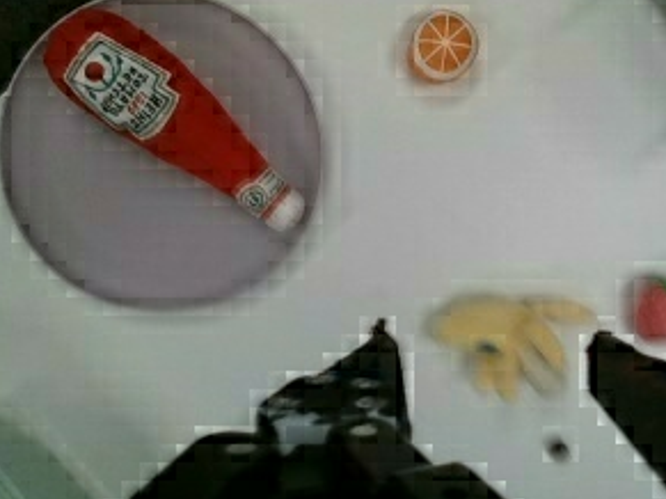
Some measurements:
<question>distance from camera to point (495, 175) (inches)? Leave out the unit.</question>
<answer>22.8</answer>
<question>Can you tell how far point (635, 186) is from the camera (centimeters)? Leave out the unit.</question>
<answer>57.5</answer>
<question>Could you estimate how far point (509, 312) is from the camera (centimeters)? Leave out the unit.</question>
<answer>58.4</answer>
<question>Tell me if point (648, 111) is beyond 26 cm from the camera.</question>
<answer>yep</answer>
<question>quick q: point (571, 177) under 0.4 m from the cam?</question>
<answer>nope</answer>
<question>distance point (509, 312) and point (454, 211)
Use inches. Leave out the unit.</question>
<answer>3.8</answer>
